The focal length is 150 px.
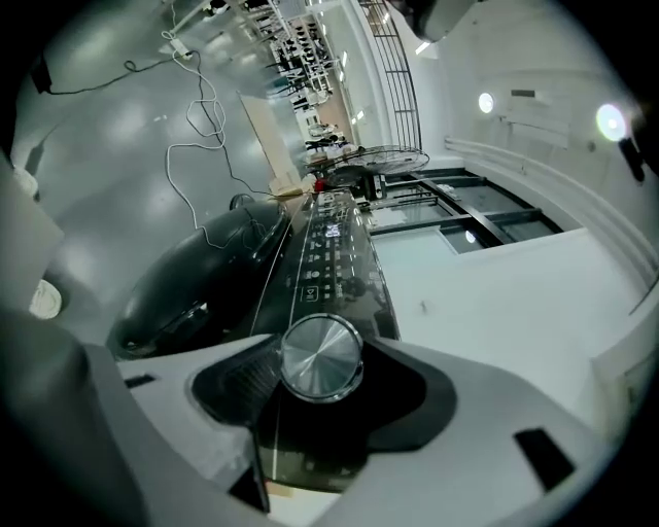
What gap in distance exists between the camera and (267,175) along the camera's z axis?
1823mm

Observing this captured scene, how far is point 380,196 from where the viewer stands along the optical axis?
1013mm

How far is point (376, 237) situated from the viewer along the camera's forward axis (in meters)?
2.051

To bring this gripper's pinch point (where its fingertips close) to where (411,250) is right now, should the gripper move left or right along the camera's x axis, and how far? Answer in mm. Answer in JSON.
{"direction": "right", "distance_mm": 1054}

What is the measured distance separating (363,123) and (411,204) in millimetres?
3863

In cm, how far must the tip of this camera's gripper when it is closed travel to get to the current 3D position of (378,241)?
204.9

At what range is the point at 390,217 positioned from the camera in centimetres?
231.6

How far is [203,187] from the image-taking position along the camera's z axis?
85.7 centimetres

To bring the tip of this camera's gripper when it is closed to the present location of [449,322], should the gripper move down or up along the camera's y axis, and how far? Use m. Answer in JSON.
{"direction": "down", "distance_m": 0.298}

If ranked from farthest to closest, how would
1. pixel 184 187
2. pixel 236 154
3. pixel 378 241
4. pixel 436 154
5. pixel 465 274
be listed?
1. pixel 436 154
2. pixel 378 241
3. pixel 236 154
4. pixel 465 274
5. pixel 184 187

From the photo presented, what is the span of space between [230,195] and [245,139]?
1.007 metres

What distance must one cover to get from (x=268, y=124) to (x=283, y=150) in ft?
1.703

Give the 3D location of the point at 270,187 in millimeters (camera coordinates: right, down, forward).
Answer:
(-667, -942, 1807)

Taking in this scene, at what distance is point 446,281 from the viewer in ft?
2.991

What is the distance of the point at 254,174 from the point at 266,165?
1.535 feet

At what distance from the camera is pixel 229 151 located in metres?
1.156

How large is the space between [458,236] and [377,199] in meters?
1.666

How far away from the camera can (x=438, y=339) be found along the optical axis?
2.229ft

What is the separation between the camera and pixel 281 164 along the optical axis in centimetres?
229.9

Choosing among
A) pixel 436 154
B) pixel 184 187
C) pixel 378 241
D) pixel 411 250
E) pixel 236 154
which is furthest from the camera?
pixel 436 154

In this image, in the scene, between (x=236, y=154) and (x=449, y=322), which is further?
(x=236, y=154)

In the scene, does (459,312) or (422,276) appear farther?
(422,276)

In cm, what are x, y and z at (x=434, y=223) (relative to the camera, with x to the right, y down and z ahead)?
(152.5, -52.5, 183.8)

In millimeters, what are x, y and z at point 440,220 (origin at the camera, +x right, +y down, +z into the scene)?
(1614, -569, 1807)

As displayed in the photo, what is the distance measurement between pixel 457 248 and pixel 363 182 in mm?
1566

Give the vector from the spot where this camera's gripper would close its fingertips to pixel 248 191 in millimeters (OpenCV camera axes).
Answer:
(-719, -740, 1257)
